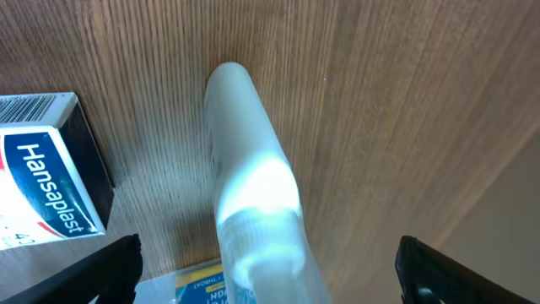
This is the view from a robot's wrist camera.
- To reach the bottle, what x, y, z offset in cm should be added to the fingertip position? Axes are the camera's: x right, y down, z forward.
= (0.1, 0.1, -1.5)
